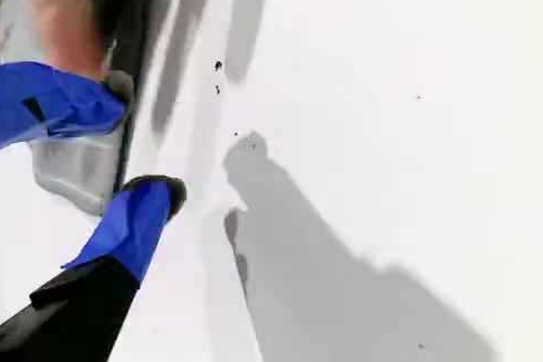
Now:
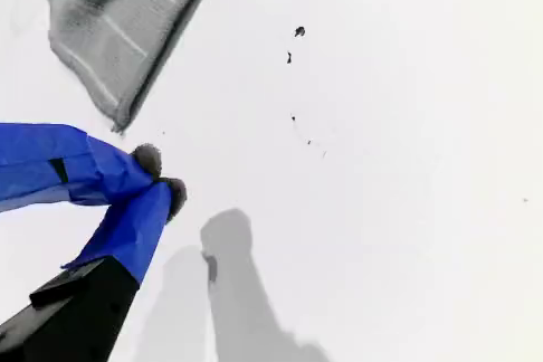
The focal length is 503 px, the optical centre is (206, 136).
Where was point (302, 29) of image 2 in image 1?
[218, 64]
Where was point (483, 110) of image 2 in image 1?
[362, 50]
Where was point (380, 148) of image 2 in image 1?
[304, 122]
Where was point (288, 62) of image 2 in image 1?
[217, 94]
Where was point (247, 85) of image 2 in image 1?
[194, 130]
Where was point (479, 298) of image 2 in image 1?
[422, 202]
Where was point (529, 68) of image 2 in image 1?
[380, 2]
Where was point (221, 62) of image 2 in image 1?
[170, 122]
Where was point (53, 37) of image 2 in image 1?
[37, 175]
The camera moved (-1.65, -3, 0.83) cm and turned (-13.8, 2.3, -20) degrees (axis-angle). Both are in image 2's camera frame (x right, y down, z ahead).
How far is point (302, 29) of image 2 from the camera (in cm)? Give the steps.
In image 1: (218, 64)
Lens distortion: small
Without the rotation = (218, 64) rotated by (13.8, -2.3, 20) degrees = (246, -58)
Parallax in y = -58 - 29 = -87 px
Pixels from centre = -58 - 136 = -194 px
Depth = (focal length · move down - pixels from centre · move ahead) / parallax = (503 · (-3) - (-194) · 0.83) / (-87) = (-1509 - (-161.02)) / (-87) = -1347.98 / (-87) = 15.5 cm
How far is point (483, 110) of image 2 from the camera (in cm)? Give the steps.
In image 1: (362, 50)
Lens distortion: small
Without the rotation = (362, 50) rotated by (13.8, -2.3, 20) degrees = (391, -18)
Parallax in y = -18 - 110 = -128 px
Pixels from centre = -18 - 136 = -154 px
Depth = (focal length · move down - pixels from centre · move ahead) / parallax = (503 · (-3) - (-154) · 0.83) / (-128) = (-1509 - (-127.82)) / (-128) = -1381.18 / (-128) = 10.8 cm
